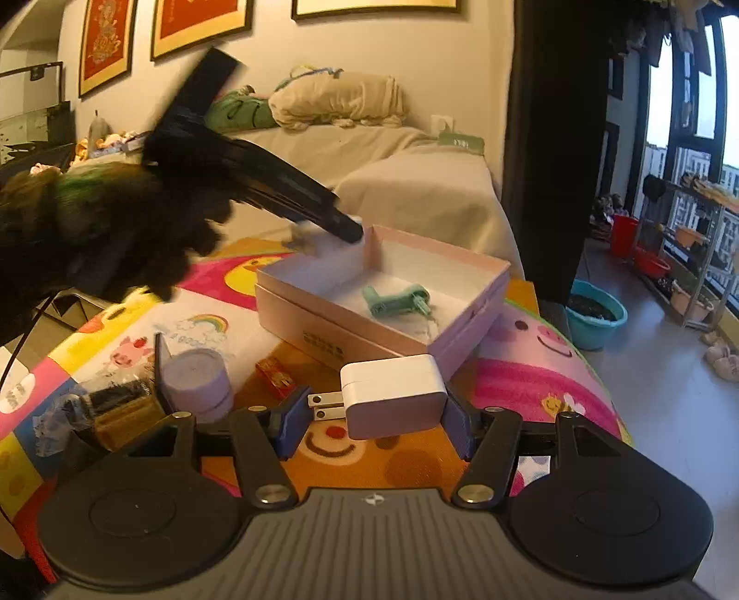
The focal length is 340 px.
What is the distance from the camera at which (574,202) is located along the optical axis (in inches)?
35.23

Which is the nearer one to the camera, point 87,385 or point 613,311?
point 87,385

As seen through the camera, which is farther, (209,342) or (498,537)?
(209,342)

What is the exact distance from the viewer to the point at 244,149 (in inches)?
7.24

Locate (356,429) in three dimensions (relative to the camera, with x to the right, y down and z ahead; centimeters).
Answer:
(-0.6, 4.1, 11.6)

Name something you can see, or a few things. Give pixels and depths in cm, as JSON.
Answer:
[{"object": "red flat packet", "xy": [275, 376], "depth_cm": 28.1}, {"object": "covered sofa", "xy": [393, 185], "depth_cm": 50.9}, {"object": "white round jar", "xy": [199, 383], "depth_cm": 22.6}, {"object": "colourful mat", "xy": [531, 369], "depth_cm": 31.3}, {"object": "white wall charger", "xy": [393, 395], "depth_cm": 11.2}, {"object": "blue basin", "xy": [594, 323], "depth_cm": 112.3}]

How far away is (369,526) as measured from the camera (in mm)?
49

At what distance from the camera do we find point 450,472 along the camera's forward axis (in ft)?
0.71

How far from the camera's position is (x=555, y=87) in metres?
0.67

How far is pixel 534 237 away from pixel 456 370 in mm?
823

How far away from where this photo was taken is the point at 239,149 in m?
0.18

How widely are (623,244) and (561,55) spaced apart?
224.2 centimetres

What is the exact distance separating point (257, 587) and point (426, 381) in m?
0.09

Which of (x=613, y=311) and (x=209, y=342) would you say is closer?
(x=209, y=342)

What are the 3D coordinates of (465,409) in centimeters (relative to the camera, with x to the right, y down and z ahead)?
(2.8, 3.0, 10.0)

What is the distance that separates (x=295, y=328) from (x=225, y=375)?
87mm

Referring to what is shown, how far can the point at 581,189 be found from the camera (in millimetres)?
870

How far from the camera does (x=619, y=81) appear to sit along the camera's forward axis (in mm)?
2219
